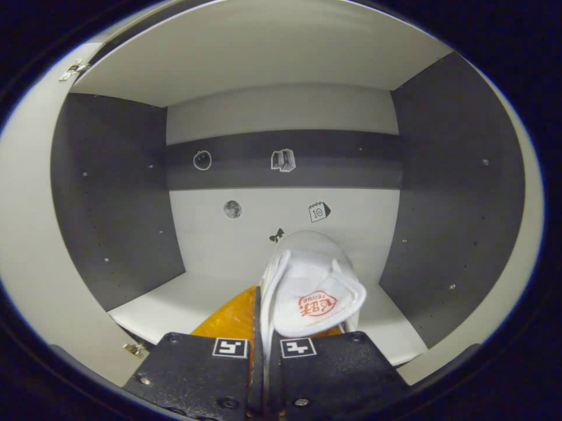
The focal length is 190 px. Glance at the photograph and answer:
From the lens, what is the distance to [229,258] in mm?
409

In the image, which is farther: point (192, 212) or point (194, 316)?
point (192, 212)

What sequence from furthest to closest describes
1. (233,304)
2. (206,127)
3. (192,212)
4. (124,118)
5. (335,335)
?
(192,212), (206,127), (124,118), (233,304), (335,335)

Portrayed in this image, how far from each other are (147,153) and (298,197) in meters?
0.325

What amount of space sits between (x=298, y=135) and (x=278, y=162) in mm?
70

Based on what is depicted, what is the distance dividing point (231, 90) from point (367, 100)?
281mm

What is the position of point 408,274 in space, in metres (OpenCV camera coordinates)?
(0.238, 0.129, 0.266)

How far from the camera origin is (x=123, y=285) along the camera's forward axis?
0.214 m

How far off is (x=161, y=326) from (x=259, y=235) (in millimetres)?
281

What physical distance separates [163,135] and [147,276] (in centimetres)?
35.3

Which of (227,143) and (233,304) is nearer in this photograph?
(233,304)

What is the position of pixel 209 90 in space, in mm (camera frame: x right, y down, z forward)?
(-136, -282, 288)

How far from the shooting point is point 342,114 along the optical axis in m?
0.303

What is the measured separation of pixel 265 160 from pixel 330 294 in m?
0.297

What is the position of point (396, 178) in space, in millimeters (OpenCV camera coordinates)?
(232, -72, 317)

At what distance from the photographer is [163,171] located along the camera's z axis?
0.350 metres

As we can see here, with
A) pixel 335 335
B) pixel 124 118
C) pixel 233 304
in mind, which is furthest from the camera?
pixel 124 118

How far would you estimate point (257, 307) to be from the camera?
0.107 m

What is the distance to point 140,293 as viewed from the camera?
25.6 cm

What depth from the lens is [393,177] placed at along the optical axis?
0.318 m

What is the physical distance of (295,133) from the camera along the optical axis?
12.80 inches

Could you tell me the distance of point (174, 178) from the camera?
0.364m

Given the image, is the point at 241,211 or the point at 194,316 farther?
the point at 241,211
